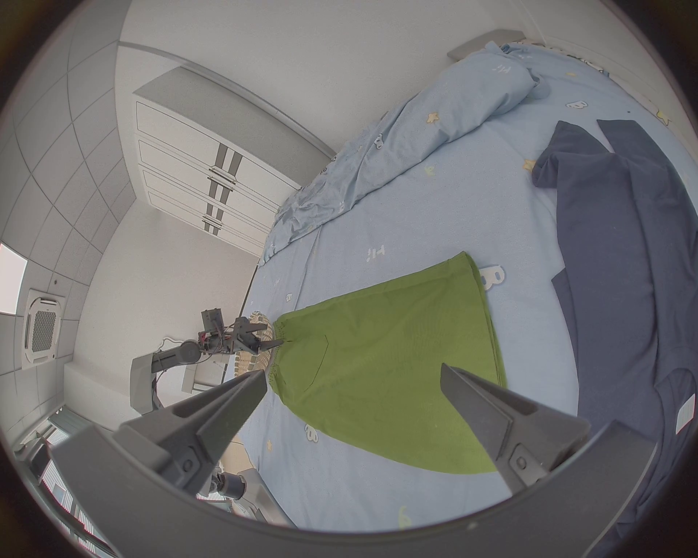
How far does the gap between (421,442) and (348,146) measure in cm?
88.6

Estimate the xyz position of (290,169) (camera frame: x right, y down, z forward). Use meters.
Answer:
(-0.412, -0.785, 1.192)

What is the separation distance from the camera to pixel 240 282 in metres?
2.688

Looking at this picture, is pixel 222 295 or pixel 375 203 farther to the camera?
pixel 222 295

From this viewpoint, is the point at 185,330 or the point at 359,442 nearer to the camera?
the point at 359,442

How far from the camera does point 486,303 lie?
0.663 ft

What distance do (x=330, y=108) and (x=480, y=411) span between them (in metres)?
1.673

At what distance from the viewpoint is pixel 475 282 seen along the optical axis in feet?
0.721

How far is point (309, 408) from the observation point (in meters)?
0.312

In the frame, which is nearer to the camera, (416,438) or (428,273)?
(416,438)

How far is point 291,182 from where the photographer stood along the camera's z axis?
1.218m

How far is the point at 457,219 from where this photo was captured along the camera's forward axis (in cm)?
27.6

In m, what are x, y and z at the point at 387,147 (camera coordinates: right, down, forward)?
(0.109, -0.367, 0.451)

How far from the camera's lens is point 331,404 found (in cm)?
28.6

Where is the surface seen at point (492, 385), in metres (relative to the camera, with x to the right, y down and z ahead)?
(0.058, 0.042, 0.058)

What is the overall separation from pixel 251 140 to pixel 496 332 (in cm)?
155.9

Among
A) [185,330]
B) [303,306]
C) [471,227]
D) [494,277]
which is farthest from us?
[185,330]

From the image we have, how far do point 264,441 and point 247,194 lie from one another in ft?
5.352

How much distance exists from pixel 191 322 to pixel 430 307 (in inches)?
136.60

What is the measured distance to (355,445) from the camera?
21.6cm

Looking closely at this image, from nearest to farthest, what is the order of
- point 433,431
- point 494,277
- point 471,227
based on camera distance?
point 433,431, point 494,277, point 471,227

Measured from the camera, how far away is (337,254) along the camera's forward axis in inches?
20.56

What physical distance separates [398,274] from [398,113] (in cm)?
52.7
